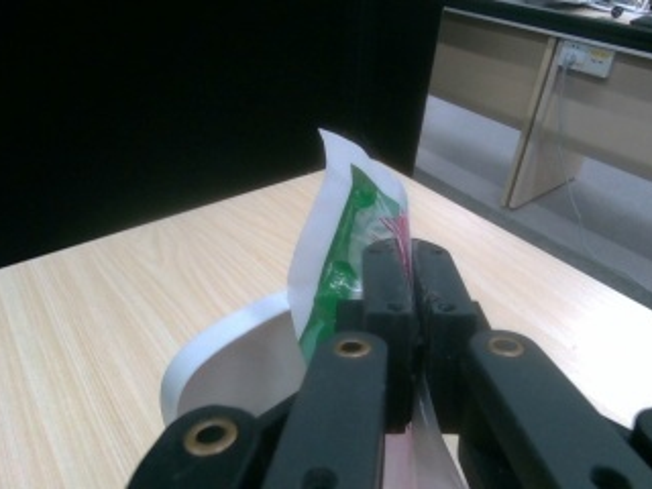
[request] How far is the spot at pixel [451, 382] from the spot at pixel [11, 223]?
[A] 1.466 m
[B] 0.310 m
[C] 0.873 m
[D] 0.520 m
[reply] C
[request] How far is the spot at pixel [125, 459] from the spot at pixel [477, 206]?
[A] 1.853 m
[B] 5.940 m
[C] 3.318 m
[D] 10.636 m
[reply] A
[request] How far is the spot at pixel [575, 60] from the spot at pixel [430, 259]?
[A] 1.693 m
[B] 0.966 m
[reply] A
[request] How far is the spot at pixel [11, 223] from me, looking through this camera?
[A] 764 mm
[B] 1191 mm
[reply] A
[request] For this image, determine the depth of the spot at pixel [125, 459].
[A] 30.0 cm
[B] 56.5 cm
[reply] A
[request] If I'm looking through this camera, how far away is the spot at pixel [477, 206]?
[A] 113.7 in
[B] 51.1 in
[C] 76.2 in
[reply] C
